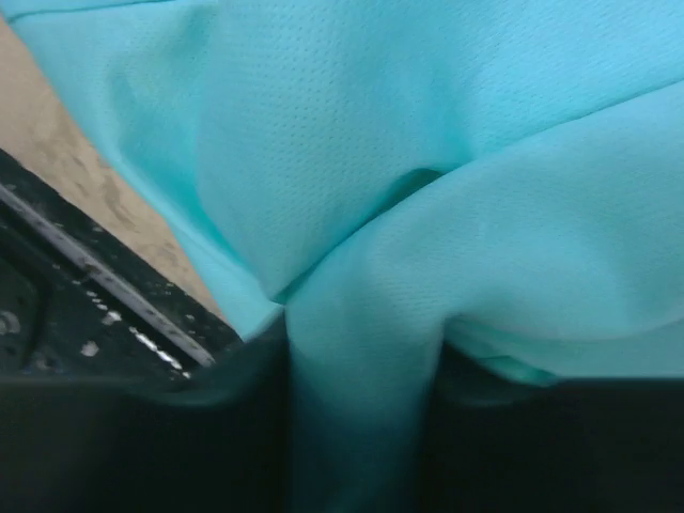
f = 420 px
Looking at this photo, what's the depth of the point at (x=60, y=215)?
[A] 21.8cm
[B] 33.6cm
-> A
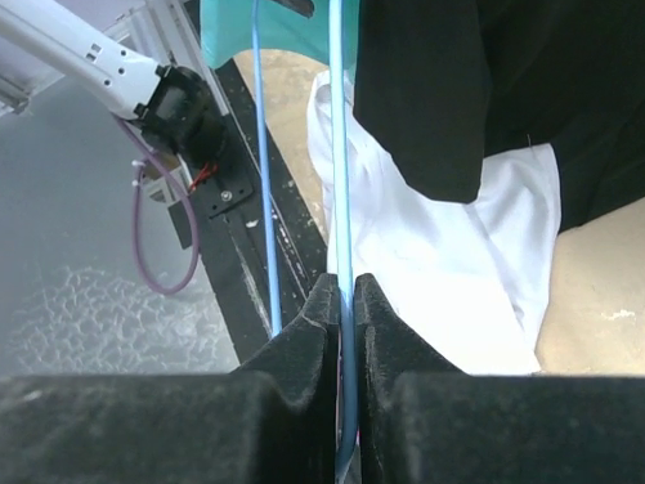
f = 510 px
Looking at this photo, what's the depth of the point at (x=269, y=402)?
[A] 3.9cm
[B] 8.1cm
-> A
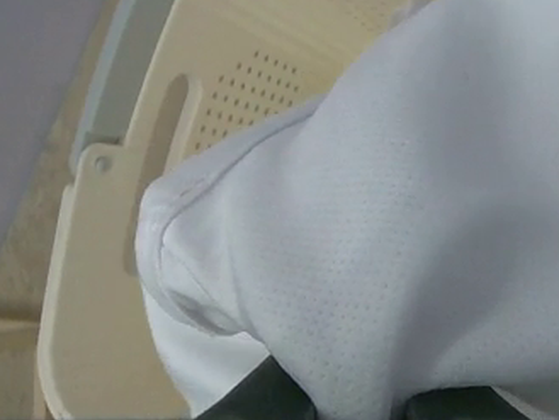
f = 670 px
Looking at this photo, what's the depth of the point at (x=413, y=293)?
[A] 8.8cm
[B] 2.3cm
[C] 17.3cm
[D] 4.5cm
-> A
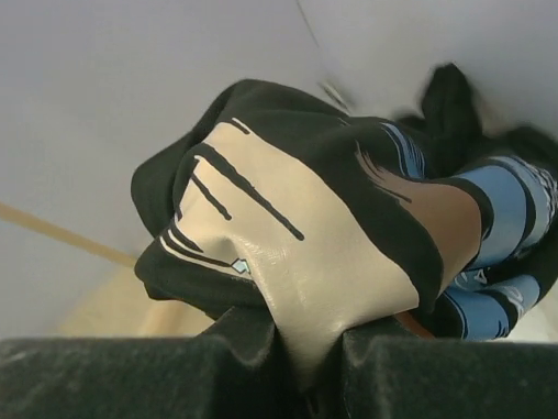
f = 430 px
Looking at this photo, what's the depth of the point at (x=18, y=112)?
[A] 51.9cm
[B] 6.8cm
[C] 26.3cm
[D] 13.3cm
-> A
